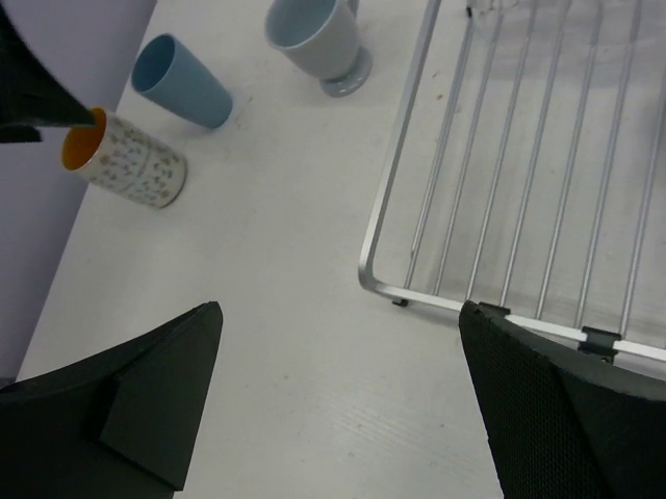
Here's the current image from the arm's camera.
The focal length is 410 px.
Viewed upside down, would the mug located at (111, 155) look higher in the photo than the light blue tumbler?
yes
If I push the light blue tumbler from its left side, will it move toward the centre or away from the centre of the photo?
toward the centre
